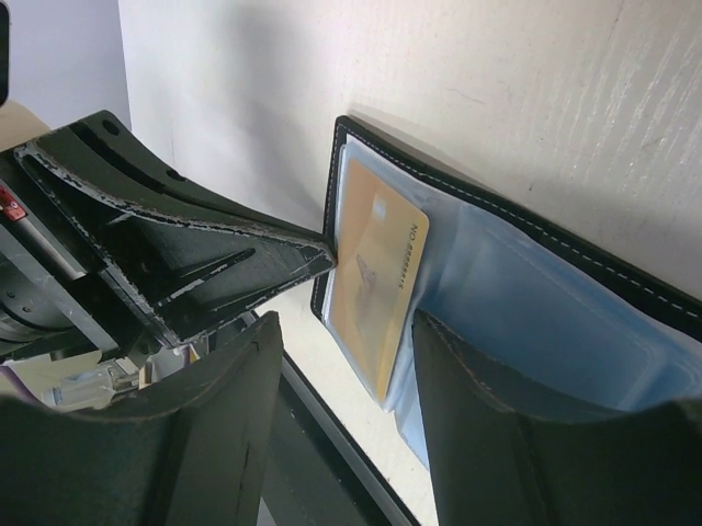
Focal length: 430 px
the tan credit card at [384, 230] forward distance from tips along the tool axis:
3.0 centimetres.
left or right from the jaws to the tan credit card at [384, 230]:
Right.
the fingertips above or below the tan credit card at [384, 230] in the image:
Below.
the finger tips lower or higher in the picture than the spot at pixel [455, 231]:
Lower.
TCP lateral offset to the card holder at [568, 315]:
Right 5.7 centimetres.
